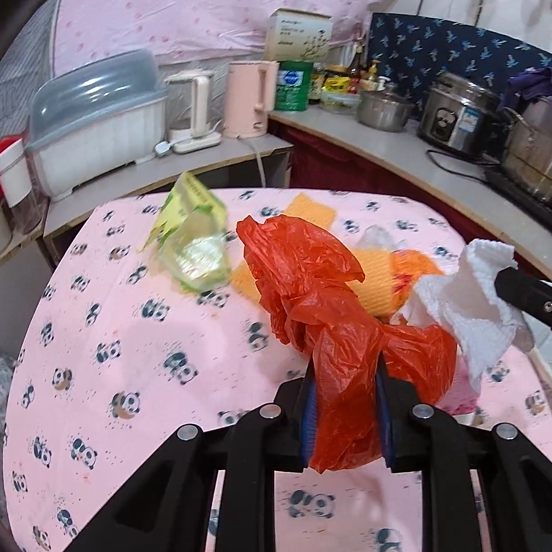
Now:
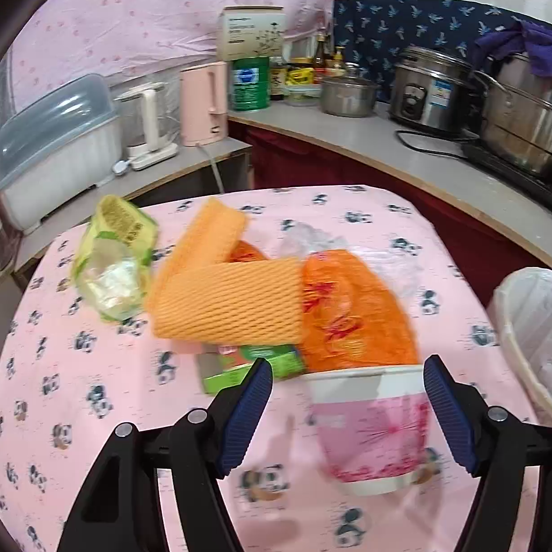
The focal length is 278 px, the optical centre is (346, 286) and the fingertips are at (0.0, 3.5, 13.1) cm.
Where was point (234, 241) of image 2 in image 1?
[326, 232]
